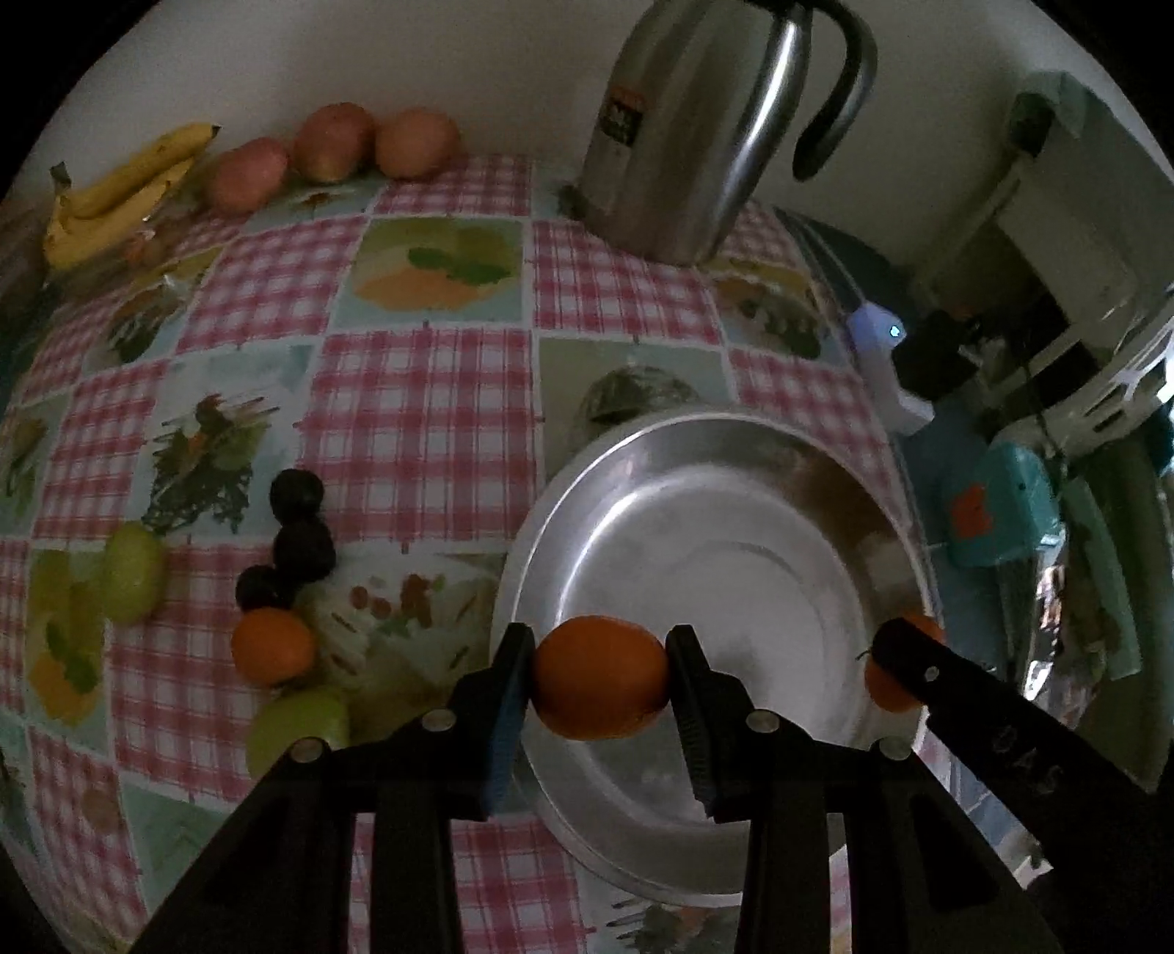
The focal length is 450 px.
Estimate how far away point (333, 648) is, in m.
0.164
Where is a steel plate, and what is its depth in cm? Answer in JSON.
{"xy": [715, 521], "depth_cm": 22.5}
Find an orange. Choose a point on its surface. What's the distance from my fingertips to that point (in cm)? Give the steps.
Where the fingertips would meet: pixel (593, 633), depth ≈ 13.1 cm
Orange: pixel (601, 674), depth ≈ 10.1 cm
Forward = object depth - fingertip depth = 10.1 - 13.1 = -3.0 cm
Right of the fingertips ≈ 0.2 cm
Down from the fingertips ≈ 0.2 cm
Straight-line distance = √(forward² + right² + down²) = √((-3.0)² + 0.2² + 0.2²) = 3.0 cm
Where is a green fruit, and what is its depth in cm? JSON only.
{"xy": [315, 713], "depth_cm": 13.0}
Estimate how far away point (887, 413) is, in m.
0.287
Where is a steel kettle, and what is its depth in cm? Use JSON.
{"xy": [674, 197], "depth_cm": 24.5}
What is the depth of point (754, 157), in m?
0.216
